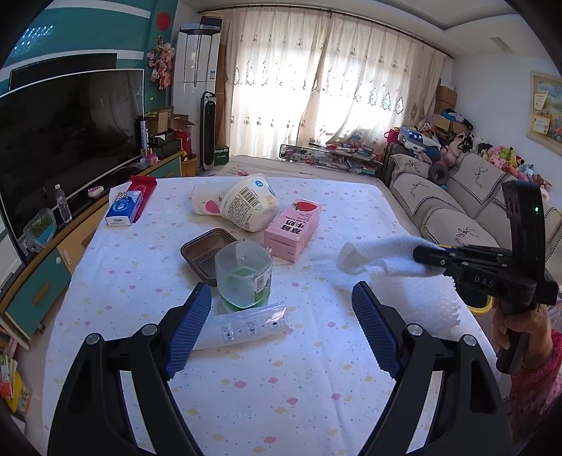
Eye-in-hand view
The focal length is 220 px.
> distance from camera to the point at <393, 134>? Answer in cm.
227.6
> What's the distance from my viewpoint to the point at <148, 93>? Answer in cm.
162.0
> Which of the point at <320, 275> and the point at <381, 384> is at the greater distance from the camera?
point at <320, 275>
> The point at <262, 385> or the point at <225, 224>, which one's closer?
point at <262, 385>
